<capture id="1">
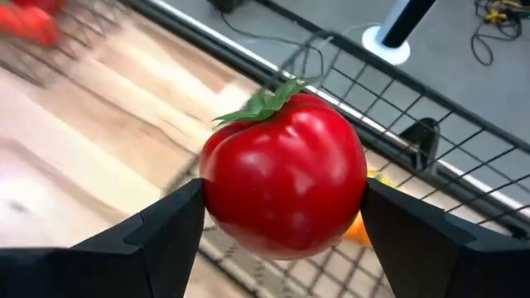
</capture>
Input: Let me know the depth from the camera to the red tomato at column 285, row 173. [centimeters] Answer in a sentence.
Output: Along the camera's viewing axis, the red tomato at column 285, row 173 is 9 centimeters out.
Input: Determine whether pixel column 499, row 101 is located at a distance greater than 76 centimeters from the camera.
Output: yes
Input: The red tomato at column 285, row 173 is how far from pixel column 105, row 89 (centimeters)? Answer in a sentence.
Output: Pixel column 105, row 89 and the red tomato at column 285, row 173 are 34 centimeters apart.
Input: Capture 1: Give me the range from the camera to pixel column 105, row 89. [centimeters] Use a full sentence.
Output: The camera's distance to pixel column 105, row 89 comes out to 34 centimeters.
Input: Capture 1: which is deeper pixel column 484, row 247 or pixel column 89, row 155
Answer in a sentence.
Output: Looking at pixel column 484, row 247 and pixel column 89, row 155, the one further back is pixel column 89, row 155.
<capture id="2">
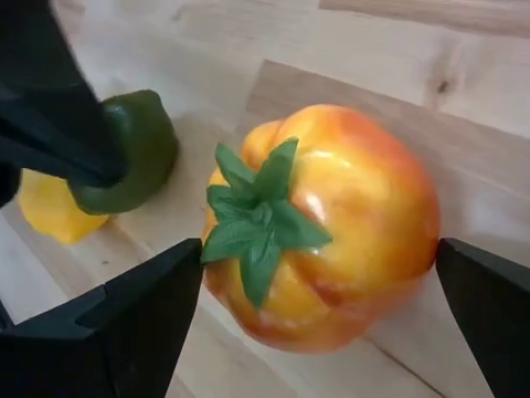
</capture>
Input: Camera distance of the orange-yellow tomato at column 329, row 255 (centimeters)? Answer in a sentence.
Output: The orange-yellow tomato at column 329, row 255 appears at a camera distance of 9 centimeters.
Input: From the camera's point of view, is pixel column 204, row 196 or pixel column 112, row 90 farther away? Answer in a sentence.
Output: Of pixel column 112, row 90 and pixel column 204, row 196, the more remote from the camera is pixel column 112, row 90.
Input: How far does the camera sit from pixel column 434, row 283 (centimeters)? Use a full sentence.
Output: The camera's distance to pixel column 434, row 283 comes out to 13 centimeters.
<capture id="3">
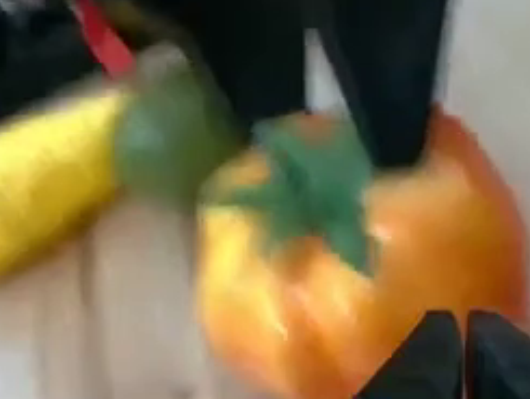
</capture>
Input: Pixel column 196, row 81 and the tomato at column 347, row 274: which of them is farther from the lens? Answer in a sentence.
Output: Comparing pixel column 196, row 81 with the tomato at column 347, row 274, the object at greater depth is pixel column 196, row 81.
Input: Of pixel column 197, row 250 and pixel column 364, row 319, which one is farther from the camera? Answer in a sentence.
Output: Of pixel column 364, row 319 and pixel column 197, row 250, the one with the larger depth is pixel column 197, row 250.
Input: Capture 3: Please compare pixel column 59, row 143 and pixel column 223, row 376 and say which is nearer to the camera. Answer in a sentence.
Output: The nearer to the camera, of pixel column 59, row 143 and pixel column 223, row 376, is pixel column 223, row 376.
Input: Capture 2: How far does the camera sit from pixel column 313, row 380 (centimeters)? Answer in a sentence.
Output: From the lens, pixel column 313, row 380 is about 16 centimeters away.
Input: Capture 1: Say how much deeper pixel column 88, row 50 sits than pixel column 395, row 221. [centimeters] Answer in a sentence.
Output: The depth of pixel column 88, row 50 exceeds that of pixel column 395, row 221 by 28 centimeters.
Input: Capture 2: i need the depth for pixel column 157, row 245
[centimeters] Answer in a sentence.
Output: Relative to the camera, pixel column 157, row 245 sits at a depth of 23 centimeters.
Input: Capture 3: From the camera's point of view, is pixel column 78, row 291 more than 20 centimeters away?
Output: yes
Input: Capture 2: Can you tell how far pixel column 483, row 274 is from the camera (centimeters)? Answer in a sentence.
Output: In camera coordinates, pixel column 483, row 274 has a depth of 8 centimeters.
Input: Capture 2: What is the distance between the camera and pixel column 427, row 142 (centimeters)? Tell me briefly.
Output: The camera depth at pixel column 427, row 142 is 13 centimeters.
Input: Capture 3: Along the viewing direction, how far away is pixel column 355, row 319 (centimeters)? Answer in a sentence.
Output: The range from the camera to pixel column 355, row 319 is 14 centimeters.
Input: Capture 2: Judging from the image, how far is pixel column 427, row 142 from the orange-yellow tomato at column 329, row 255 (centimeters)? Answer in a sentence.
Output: The orange-yellow tomato at column 329, row 255 lies at a distance from pixel column 427, row 142 of about 7 centimeters.
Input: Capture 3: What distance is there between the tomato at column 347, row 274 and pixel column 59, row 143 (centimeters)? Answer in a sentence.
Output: distance from the tomato at column 347, row 274 to pixel column 59, row 143 is roughly 17 centimeters
